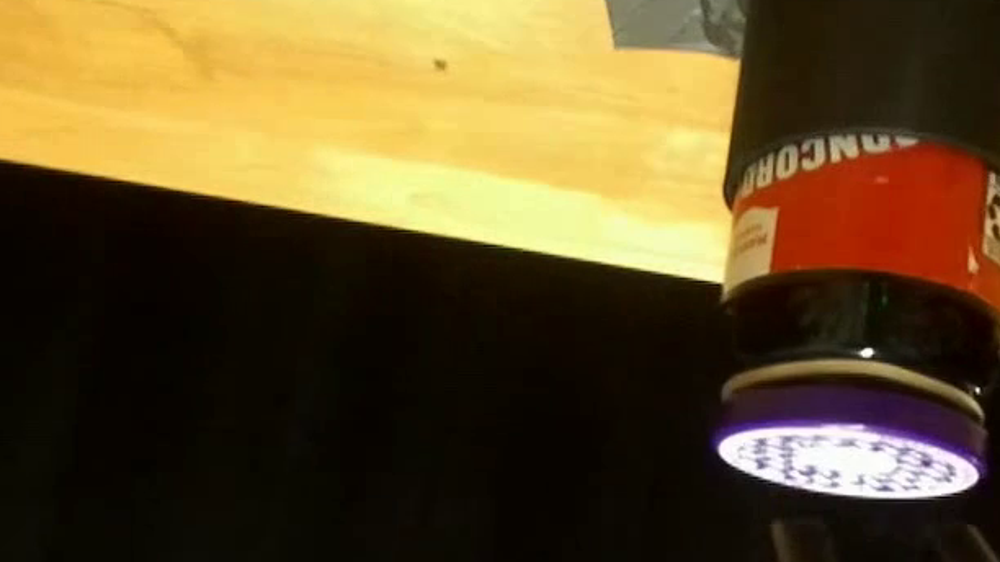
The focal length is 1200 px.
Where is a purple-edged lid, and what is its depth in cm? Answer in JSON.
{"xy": [830, 438], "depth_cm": 26.5}
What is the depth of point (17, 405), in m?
0.798
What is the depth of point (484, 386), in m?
0.808
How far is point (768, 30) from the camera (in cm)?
29.7
